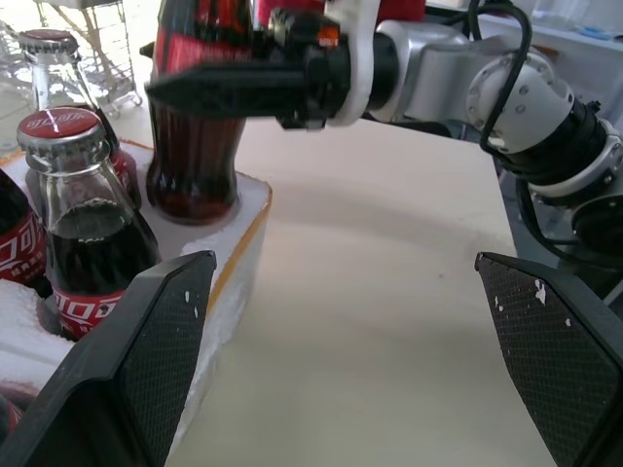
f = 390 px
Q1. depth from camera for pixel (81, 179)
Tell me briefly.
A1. 5.7 inches or so.

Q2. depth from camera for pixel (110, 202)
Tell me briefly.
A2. 6.3 inches or so.

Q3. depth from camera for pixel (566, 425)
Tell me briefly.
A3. 2.6 inches or so.

